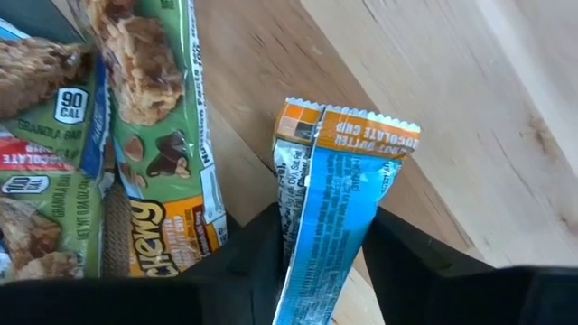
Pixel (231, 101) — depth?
Depth: 10.1 centimeters.
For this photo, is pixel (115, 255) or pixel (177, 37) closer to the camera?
Pixel (177, 37).
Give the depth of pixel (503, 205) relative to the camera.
About 10.9 centimeters.
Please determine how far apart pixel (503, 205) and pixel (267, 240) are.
My estimate is 9.3 centimeters.
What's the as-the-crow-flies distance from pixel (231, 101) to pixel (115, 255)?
7.6 centimeters or so.
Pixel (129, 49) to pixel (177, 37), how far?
Just about 1.3 centimeters.
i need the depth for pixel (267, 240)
It's 7.5 centimeters away.
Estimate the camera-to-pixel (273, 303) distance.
Roughly 8.2 centimeters.
